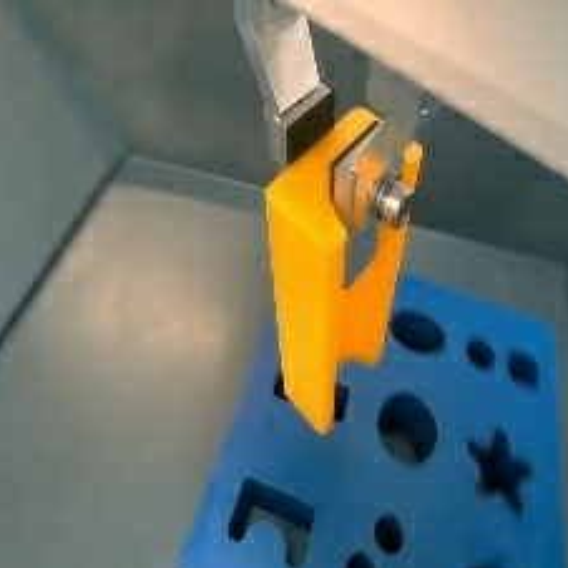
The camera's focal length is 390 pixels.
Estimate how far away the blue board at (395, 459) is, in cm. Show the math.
Real size ≈ 23.9 cm
Edge pixels: (219, 459), (559, 459)
Size in the image = 559 − 219 = 340 px
Depth = focal length × real size / size in the image = 390 × 23.9 / 340 = 27.4 cm
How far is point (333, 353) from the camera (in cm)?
15.2
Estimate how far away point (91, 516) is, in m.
0.30
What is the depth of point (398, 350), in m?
0.31
